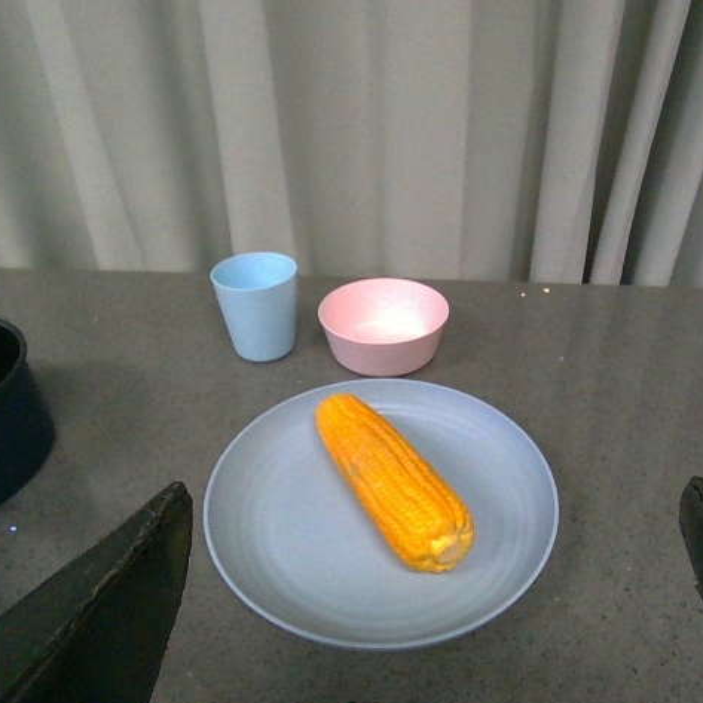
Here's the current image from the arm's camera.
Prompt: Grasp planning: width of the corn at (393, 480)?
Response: 4.7 cm.

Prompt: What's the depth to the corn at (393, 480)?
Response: 35.9 cm.

